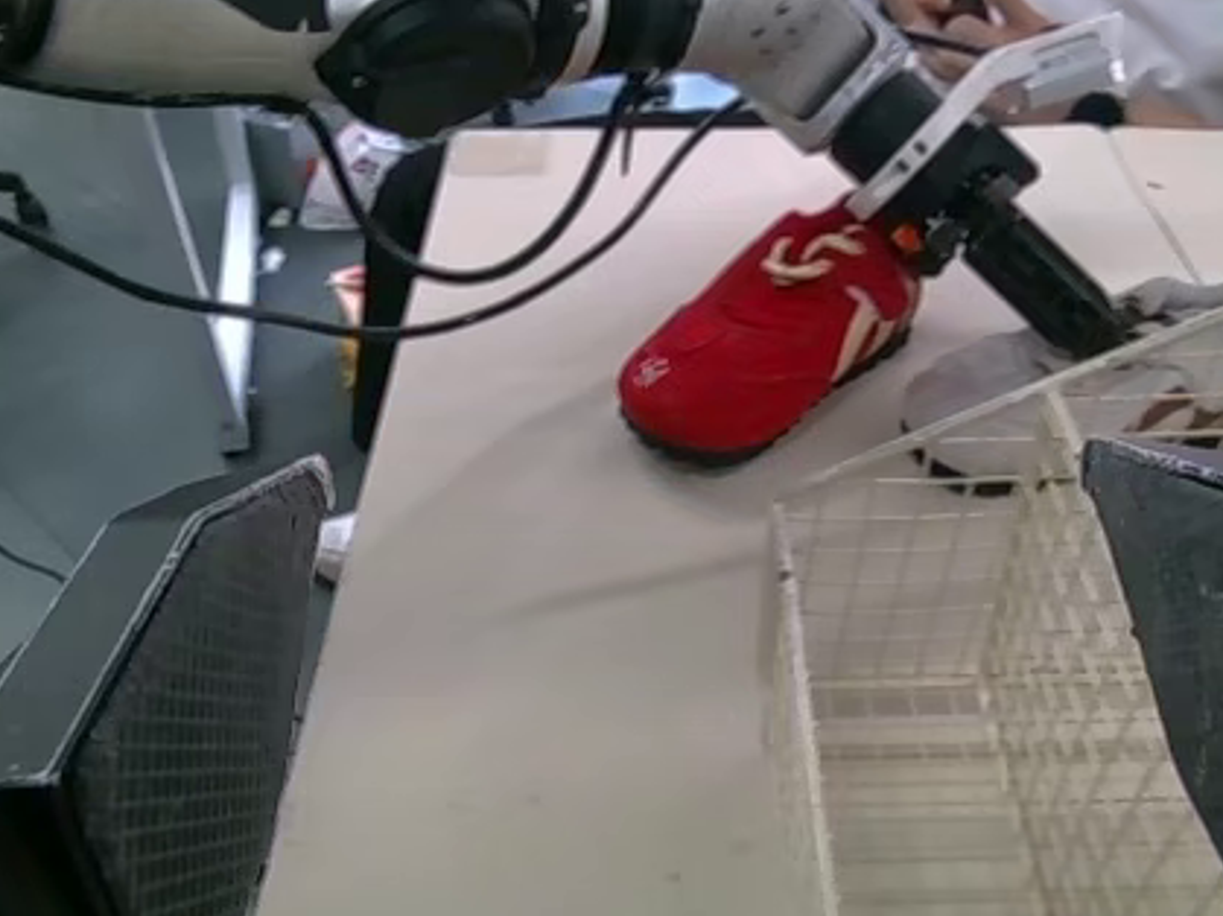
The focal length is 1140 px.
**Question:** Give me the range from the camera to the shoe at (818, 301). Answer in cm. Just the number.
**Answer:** 46.2

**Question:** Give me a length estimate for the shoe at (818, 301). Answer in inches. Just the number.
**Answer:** 5.1

